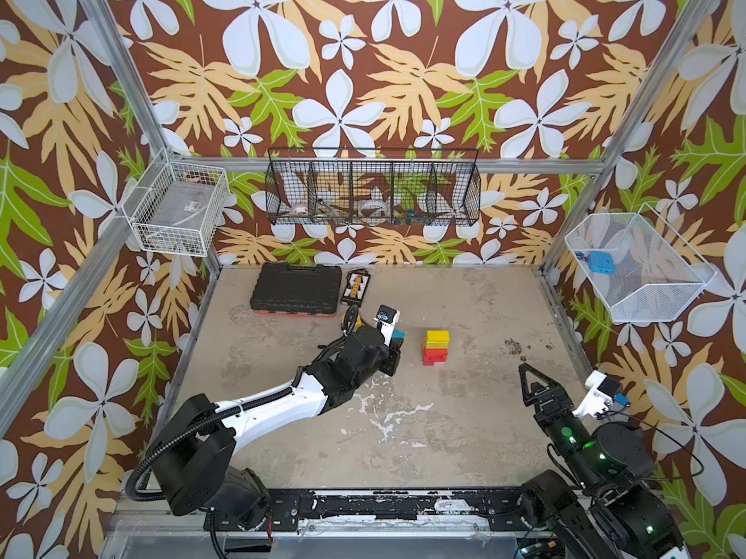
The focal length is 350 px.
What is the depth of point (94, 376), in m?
0.69
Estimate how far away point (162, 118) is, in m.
0.87
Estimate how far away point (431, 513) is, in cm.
76.6
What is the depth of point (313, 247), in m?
1.21
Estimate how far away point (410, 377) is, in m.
0.97
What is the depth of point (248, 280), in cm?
117.9
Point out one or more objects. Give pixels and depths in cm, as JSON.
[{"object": "black wire basket", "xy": [352, 185], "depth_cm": 98.7}, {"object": "black tool case", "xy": [286, 289], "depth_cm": 110.5}, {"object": "blue object in basket", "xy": [599, 261], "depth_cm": 87.8}, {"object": "white mesh basket", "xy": [642, 270], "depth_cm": 83.0}, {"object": "white wire basket", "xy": [176, 207], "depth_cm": 86.9}]
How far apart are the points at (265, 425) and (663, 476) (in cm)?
88.9
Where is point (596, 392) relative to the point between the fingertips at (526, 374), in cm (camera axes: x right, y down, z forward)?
7.7, 1.3, -8.5
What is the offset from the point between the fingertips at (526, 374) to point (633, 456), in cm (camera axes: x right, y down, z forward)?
4.8, 6.8, -20.5
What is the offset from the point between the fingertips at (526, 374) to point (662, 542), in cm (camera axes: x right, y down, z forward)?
9.2, 18.8, -19.7
